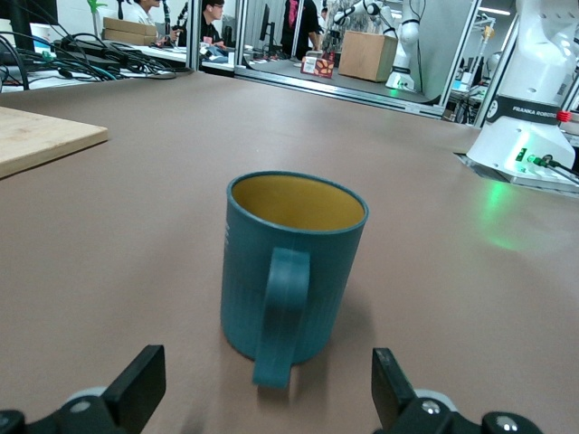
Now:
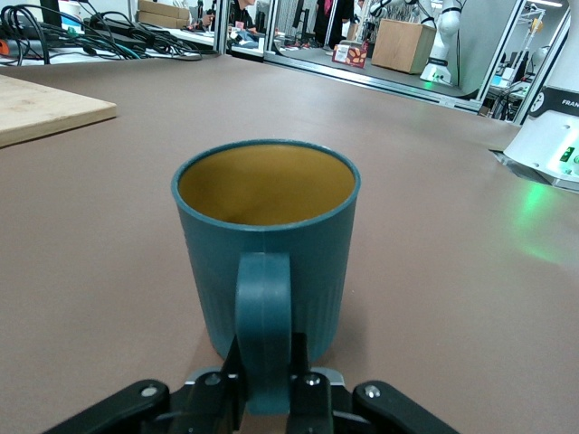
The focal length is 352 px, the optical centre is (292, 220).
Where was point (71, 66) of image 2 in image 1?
[52, 91]
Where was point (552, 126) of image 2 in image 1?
[506, 130]
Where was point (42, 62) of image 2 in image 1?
[21, 88]
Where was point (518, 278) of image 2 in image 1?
[485, 266]
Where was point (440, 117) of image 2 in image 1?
[407, 123]
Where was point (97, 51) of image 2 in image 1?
[73, 74]
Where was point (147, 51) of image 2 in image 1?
[121, 71]
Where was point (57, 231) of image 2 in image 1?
[81, 250]
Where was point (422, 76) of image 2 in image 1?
[388, 84]
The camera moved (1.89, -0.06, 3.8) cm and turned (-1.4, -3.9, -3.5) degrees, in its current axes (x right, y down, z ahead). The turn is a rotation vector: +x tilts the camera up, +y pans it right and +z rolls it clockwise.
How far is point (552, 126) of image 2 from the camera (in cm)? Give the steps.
In image 1: (506, 130)
Lens distortion: small
Corrected for the turn = (506, 130) rotated by (1.4, 3.9, 3.5) degrees = (548, 131)
Disparity in y = 131 − 126 = 5 px, too small to triangulate
Depth by eye ≈ 62.9 cm
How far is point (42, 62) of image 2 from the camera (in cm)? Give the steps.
In image 1: (21, 88)
Lens distortion: small
Corrected for the turn = (21, 88) rotated by (1.4, 3.9, 3.5) degrees = (63, 70)
Disparity in x = 63 − 42 = 21 px
Pixels from centre = 63 − 292 = -229 px
Depth = (focal length × move right − pixels from centre × move ahead) / disparity = (352 × 1.89 − (-229) × 3.8) / 21 = (665.28 − (-870.2)) / 21 = 1535.48 / 21 = 73.1 cm
